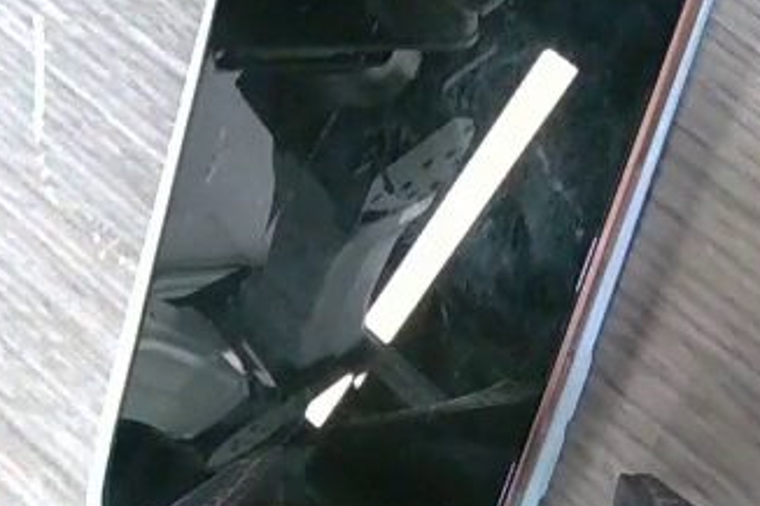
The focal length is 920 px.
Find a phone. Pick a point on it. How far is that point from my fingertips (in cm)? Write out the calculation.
Where the fingertips would meet: pixel (441, 496), depth ≈ 14.9 cm
Phone: pixel (451, 26), depth ≈ 14.1 cm
Forward = object depth - fingertip depth = 14.1 - 14.9 = -0.8 cm
Right of the fingertips ≈ 0.2 cm
Down from the fingertips ≈ -7.4 cm
Straight-line distance = sqrt(forward^2 + right^2 + down^2) = sqrt((-0.8)^2 + 0.2^2 + (-7.4)^2) = 7.4 cm
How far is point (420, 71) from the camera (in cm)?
14.3
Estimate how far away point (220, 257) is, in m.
0.157
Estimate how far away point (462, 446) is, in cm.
14.8
